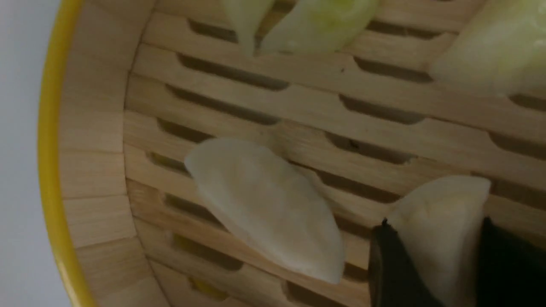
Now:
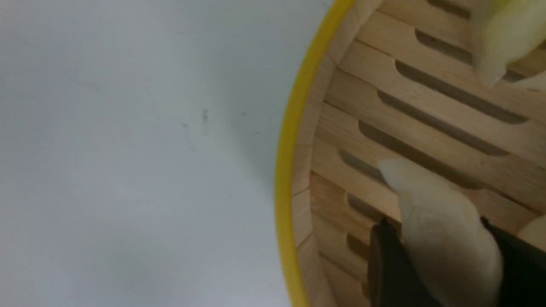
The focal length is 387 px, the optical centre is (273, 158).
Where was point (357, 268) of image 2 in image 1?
[186, 265]
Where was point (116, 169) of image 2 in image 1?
out of view
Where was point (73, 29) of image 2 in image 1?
out of view
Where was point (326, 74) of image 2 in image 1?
[128, 85]
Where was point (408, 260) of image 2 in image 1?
on the gripper
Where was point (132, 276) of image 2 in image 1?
out of view
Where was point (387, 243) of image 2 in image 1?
on the gripper
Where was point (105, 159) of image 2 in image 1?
out of view
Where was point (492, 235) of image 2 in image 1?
on the gripper
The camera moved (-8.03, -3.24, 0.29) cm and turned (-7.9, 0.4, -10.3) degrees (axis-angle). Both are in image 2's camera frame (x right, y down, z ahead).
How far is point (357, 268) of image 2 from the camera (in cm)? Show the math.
Match in image 1: (186, 265)
Lens distortion: small
Without the rotation = (186, 265) rotated by (7.9, -0.4, 10.3) degrees = (173, 193)
Parallax in x = 173 − 357 = -184 px
Pixels from centre = 173 − 273 = -100 px
Depth = (focal length × move right − pixels from centre × move ahead) ÷ parallax = (387 × (-8.03) − (-100) × 0.29) ÷ (-184) = (-3107.61 − (-29)) ÷ (-184) = -3078.61 ÷ (-184) = 16.7 cm
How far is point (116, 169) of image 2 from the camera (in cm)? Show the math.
Match in image 1: out of view, so can't triangulate
Depth by eye ≈ 20.7 cm
